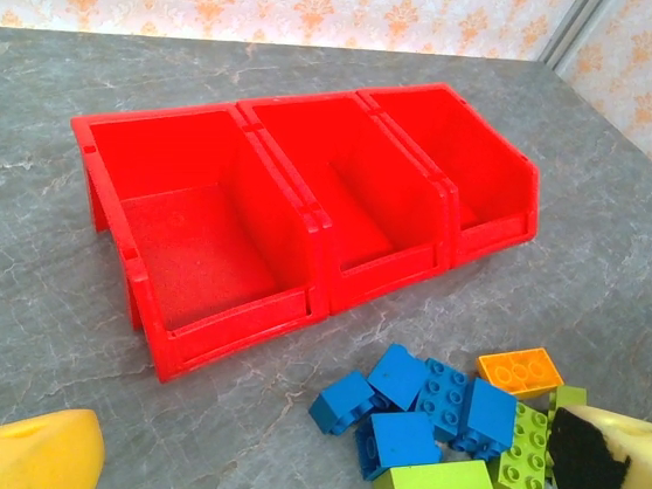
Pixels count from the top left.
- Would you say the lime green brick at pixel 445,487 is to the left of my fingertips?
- No
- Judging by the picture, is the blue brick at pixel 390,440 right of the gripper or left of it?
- Right
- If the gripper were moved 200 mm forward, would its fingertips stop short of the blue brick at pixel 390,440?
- No
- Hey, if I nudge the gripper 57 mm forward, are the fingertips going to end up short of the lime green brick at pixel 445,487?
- Yes
